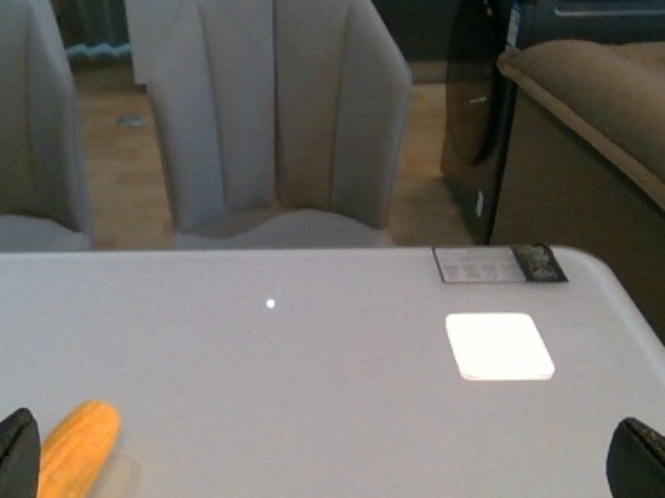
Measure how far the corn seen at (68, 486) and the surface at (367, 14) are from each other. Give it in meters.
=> Roughly 1.00 m
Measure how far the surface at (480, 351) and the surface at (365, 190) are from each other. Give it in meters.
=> Roughly 0.68 m
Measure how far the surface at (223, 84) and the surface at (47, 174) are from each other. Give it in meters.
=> Roughly 0.39 m
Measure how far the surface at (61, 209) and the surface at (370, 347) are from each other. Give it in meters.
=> Roughly 0.91 m
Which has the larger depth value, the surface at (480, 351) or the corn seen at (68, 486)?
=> The surface at (480, 351)
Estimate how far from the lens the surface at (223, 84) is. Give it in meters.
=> Roughly 1.26 m
